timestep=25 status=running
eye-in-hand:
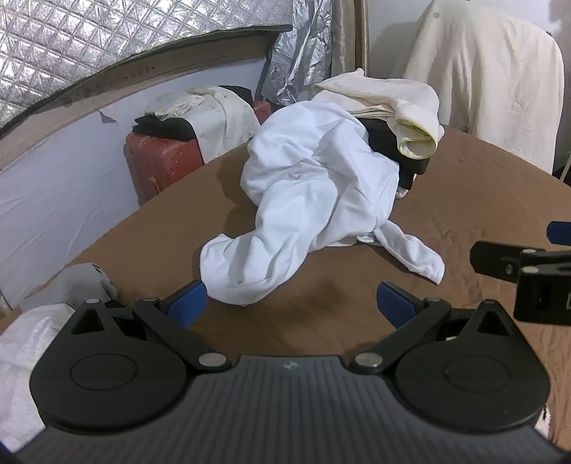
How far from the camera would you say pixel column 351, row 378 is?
5.6 centimeters or so.
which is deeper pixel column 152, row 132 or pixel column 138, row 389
Pixel column 152, row 132 is deeper.
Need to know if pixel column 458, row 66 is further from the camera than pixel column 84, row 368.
Yes
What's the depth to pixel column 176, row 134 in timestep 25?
I'd say 58.9 centimeters.
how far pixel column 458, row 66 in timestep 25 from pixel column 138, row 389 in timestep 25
Just about 131.6 centimeters.
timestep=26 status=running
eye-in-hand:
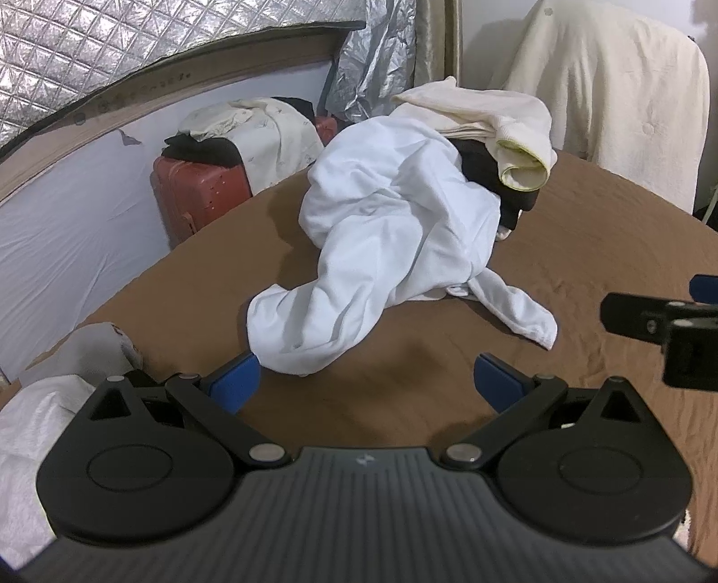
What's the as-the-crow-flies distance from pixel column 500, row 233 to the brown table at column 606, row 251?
The distance is about 21.1 centimeters.
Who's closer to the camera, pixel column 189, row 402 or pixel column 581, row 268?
Pixel column 189, row 402 is the nearer one.
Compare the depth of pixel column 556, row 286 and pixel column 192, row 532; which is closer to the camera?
Should be pixel column 192, row 532.
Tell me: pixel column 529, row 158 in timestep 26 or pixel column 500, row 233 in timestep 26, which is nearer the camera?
That's pixel column 529, row 158 in timestep 26.
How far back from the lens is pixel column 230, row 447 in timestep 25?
3.8 centimeters, roughly.
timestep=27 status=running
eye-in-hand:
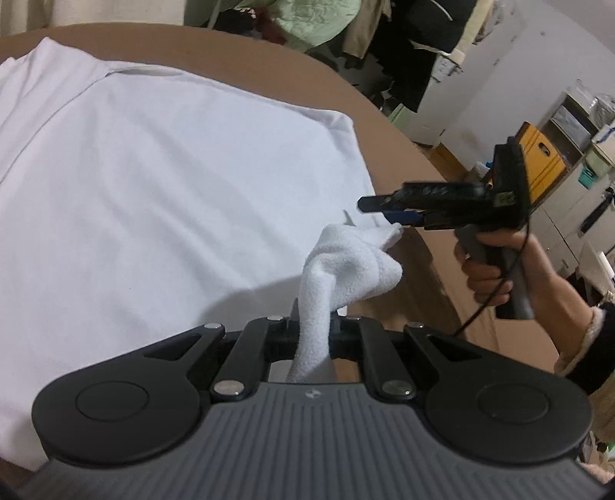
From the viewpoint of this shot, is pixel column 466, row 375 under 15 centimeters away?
Yes
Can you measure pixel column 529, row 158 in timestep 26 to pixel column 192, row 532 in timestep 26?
The distance is about 50.0 centimeters.
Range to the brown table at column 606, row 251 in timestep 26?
It's roughly 45.2 centimeters from the lens.
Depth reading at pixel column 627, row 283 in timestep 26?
I'd estimate 39.8 centimeters.
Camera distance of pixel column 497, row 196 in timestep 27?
Pixel column 497, row 196 in timestep 27 sits about 24.2 centimeters away.
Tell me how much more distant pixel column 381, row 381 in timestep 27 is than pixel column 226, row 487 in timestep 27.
It's 3.0 centimeters deeper.
